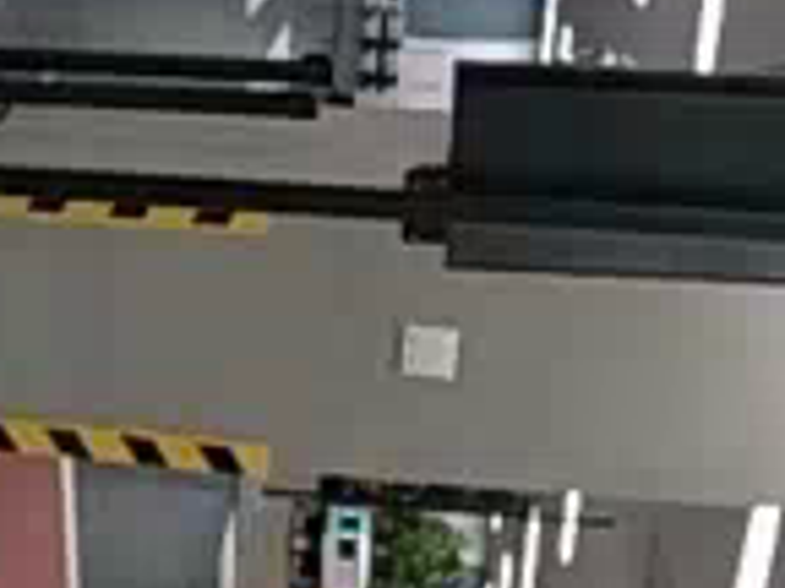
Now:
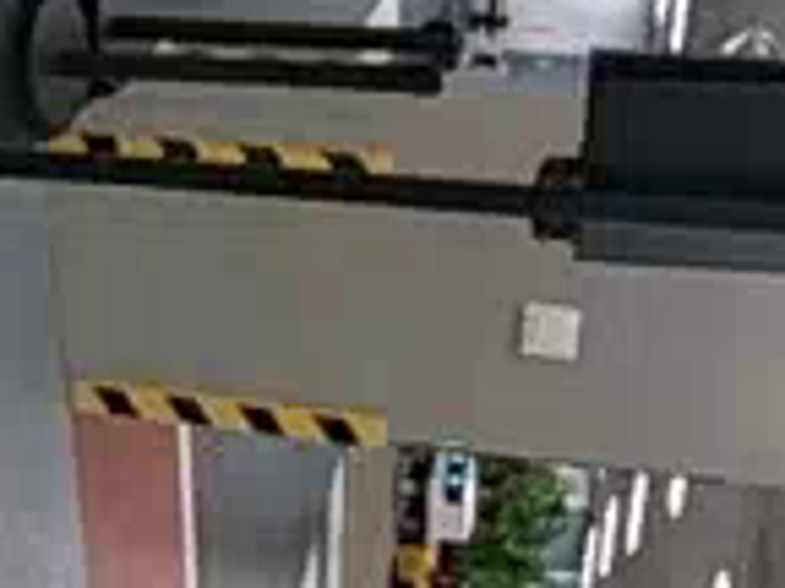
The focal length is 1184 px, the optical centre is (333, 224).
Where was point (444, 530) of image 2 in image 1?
[339, 587]
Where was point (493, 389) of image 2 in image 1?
[372, 410]
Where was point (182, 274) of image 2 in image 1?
[62, 302]
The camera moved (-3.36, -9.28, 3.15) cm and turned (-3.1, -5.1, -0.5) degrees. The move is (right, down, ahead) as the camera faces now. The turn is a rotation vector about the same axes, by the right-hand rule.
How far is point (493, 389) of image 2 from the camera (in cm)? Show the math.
Same point in image 1: (372, 410)
Lens distortion: small
Without the rotation = (372, 410) rotated by (3.1, 5.1, 0.5) degrees = (476, 347)
Shift in y = 347 - 389 = -42 px
Pixels from centre = 347 - 224 = 123 px
Depth = (focal length * move down - pixels from centre * move ahead) / shift = (1184 * (-9.28) - 123 * 3.15) / (-42) = (-10987.52 - 387.45) / (-42) = -11374.97 / (-42) = 270.8 cm
